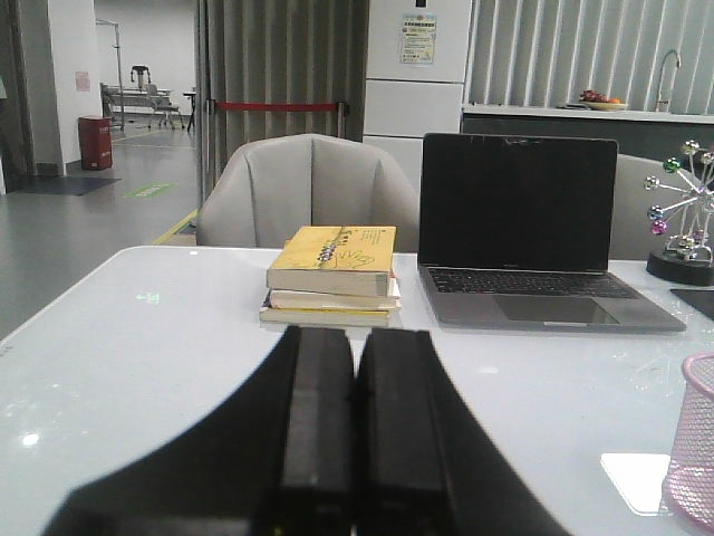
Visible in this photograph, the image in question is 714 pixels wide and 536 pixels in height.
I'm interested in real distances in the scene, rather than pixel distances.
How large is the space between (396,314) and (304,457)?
0.615 metres

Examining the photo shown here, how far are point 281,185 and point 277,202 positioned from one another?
38 mm

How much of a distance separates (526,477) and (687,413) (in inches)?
4.73

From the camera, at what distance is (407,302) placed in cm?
72.6

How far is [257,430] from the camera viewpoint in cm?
7.8

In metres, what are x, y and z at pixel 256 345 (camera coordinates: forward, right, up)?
(0.592, -0.110, -0.111)

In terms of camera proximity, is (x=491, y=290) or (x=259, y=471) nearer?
(x=259, y=471)

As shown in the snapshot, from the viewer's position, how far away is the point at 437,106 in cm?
319.3

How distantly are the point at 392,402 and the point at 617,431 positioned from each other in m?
0.459

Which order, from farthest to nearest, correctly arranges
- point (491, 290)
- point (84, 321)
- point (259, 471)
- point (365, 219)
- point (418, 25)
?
1. point (418, 25)
2. point (365, 219)
3. point (491, 290)
4. point (84, 321)
5. point (259, 471)

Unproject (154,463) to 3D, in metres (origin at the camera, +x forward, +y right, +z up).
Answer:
(0.068, -0.025, -0.027)

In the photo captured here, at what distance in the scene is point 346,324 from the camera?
643 millimetres

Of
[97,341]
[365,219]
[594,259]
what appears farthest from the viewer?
[365,219]

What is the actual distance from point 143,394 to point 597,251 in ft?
2.241

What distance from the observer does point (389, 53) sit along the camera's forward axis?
3136 millimetres

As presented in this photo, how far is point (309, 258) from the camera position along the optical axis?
0.682 metres

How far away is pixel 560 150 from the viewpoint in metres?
0.832

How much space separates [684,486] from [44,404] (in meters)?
0.502

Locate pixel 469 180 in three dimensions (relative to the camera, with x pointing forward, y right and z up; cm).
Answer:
(83.4, 16.9, 9.6)

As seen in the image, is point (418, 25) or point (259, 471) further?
point (418, 25)

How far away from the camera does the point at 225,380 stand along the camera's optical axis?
0.523m

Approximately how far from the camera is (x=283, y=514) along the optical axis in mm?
69

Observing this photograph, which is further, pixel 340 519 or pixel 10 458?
pixel 10 458
